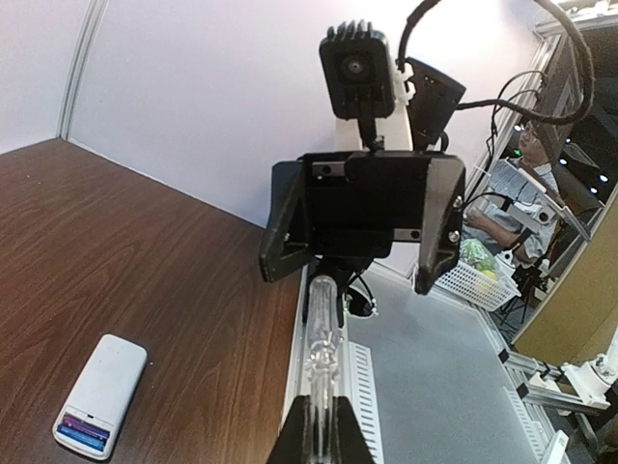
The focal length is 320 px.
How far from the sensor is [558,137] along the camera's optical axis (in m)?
0.616

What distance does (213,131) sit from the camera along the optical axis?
67.4 cm

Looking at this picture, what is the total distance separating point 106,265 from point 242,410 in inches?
10.72

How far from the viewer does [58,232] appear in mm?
386

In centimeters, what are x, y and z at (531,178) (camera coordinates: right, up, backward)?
(44.0, 12.9, -56.1)

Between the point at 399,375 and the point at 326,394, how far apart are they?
0.427 metres

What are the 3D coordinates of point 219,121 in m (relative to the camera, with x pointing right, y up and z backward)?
(-0.216, 0.265, -0.665)

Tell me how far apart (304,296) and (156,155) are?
0.492 m

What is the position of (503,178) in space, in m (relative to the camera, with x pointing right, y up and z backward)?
(0.450, 0.152, -0.688)

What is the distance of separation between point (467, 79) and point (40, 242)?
33.04 inches

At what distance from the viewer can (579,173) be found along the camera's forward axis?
360.3 centimetres

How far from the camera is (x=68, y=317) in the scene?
0.950ft

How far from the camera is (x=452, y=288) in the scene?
0.843 meters

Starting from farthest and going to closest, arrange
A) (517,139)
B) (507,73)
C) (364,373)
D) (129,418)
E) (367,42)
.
(517,139), (507,73), (364,373), (129,418), (367,42)

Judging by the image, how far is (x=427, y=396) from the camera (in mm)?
448

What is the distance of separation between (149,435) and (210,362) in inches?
4.79

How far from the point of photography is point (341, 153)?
8.13 inches

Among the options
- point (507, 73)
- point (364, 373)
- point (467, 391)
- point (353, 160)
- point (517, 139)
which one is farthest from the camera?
point (517, 139)

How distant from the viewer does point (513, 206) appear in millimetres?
710

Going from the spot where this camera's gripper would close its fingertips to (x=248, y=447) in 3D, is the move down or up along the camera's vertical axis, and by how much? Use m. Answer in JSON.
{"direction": "down", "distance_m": 0.151}

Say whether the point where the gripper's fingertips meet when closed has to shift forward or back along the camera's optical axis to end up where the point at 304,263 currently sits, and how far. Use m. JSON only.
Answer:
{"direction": "forward", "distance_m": 0.108}

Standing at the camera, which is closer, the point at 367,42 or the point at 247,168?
the point at 367,42

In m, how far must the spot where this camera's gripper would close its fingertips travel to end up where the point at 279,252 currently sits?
0.085

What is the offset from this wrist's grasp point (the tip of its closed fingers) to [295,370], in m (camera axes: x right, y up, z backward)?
(-0.029, -0.113, -0.304)

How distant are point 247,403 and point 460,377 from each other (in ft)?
1.322

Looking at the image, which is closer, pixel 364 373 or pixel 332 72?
pixel 332 72

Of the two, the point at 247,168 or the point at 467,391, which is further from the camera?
the point at 247,168
